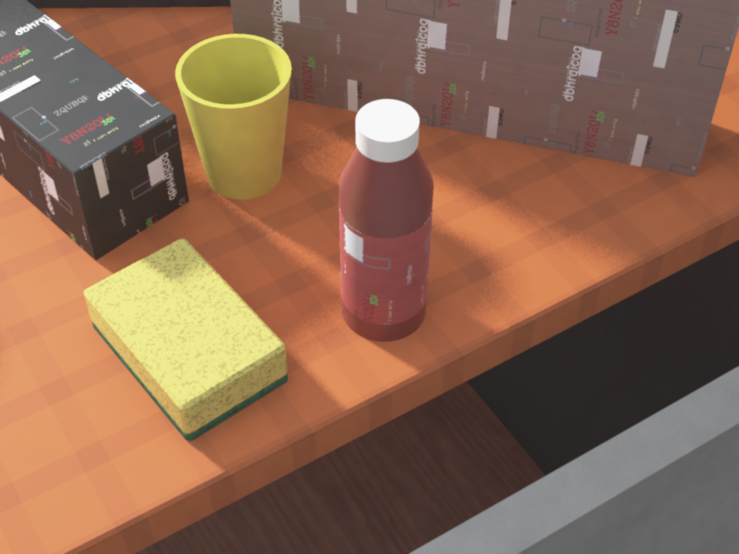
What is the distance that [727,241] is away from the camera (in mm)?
742

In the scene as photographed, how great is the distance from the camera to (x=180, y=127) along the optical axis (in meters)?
0.774

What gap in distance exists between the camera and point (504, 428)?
1.484 m

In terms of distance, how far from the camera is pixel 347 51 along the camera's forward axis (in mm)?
748

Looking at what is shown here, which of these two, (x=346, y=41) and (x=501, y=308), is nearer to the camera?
(x=501, y=308)

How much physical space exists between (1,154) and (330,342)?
233mm

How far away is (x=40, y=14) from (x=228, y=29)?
147 mm

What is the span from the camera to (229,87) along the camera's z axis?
28.60 inches

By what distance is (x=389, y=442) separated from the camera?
57.87 inches

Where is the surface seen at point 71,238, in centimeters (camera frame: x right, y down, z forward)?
(-17.4, -2.2, 70.8)

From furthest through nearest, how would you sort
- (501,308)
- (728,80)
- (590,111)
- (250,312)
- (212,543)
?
(212,543) > (728,80) > (590,111) > (501,308) > (250,312)

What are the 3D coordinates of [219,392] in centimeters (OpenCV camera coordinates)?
(-7.5, 5.8, 60.5)

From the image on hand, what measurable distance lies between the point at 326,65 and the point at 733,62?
0.279 metres

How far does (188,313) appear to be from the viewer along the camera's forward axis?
633mm

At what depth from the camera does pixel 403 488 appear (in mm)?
1428

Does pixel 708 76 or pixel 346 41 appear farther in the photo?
pixel 346 41

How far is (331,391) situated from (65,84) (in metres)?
0.236

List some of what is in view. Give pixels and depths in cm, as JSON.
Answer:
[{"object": "cup", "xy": [238, 130], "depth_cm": 68.0}, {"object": "bottle", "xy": [385, 225], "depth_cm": 59.1}]
